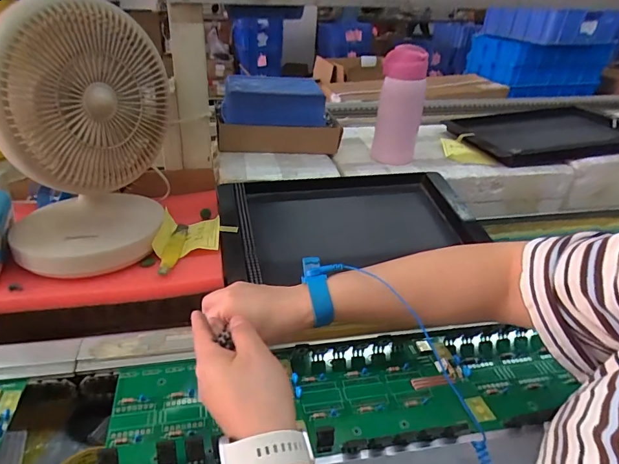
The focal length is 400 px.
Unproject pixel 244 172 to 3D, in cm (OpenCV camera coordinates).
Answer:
(-11.1, -9.9, 67.1)

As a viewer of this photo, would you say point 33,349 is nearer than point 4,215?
Yes

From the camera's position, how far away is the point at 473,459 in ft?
1.147

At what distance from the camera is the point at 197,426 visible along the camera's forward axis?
1.182 feet

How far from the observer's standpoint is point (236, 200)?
0.594 meters

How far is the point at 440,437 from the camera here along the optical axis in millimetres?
369

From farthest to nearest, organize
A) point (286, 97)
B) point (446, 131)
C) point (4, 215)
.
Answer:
point (446, 131), point (286, 97), point (4, 215)

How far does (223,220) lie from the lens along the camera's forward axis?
0.559 metres

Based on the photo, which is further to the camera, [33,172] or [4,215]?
[4,215]

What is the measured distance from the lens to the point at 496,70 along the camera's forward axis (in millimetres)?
2235

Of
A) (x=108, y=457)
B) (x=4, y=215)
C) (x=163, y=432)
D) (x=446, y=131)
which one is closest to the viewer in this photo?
(x=108, y=457)

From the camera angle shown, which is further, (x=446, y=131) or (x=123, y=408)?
(x=446, y=131)

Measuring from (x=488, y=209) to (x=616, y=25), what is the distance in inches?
82.20

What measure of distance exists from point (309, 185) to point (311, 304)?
1.047ft

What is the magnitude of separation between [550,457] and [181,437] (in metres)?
0.277

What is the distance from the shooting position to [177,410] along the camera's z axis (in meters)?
0.371

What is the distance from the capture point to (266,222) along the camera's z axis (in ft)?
1.957

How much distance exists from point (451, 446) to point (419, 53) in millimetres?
577

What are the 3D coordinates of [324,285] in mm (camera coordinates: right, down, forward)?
(13, 52, 394)

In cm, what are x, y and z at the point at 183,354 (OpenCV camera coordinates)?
(-13.5, 13.1, 42.0)

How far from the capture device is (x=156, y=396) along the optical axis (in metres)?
0.385

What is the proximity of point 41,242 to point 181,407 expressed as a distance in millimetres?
261

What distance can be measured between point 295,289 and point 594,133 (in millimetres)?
843
